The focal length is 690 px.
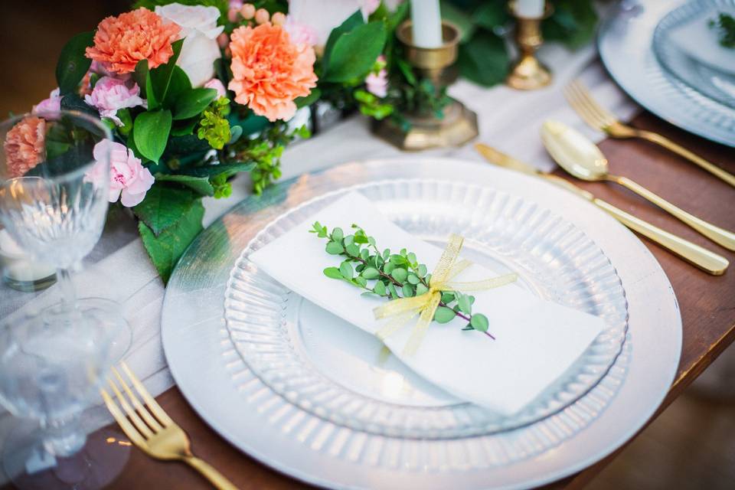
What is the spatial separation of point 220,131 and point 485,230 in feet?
1.01

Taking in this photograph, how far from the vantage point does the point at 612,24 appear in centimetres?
107

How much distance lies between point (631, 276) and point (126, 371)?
50 cm

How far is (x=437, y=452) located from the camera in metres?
0.53

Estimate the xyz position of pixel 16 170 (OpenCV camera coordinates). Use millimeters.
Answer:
(-319, -68, 627)

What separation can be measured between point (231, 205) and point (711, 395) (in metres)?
1.10

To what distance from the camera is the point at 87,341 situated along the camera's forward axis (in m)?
0.63

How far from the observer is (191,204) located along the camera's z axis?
750 mm

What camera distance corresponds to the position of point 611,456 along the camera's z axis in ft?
1.89

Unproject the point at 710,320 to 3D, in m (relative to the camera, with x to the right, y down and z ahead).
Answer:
(0.34, 0.07, 0.69)

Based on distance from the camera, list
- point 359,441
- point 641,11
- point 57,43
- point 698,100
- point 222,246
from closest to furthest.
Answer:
point 359,441 < point 222,246 < point 698,100 < point 641,11 < point 57,43

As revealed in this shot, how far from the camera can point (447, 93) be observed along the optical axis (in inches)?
39.9

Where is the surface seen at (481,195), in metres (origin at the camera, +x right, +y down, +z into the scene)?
(0.13, -0.06, 0.80)

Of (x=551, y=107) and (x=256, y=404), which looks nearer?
(x=256, y=404)

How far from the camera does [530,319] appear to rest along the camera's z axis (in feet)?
2.04

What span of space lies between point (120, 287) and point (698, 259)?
62 centimetres

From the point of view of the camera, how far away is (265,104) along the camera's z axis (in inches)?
29.7

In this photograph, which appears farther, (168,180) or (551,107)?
(551,107)

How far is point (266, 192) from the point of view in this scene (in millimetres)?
823

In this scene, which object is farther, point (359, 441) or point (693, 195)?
point (693, 195)

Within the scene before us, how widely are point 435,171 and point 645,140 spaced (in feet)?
1.02

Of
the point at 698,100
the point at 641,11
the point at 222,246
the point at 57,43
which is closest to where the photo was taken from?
the point at 222,246

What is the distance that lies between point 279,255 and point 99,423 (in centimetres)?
22
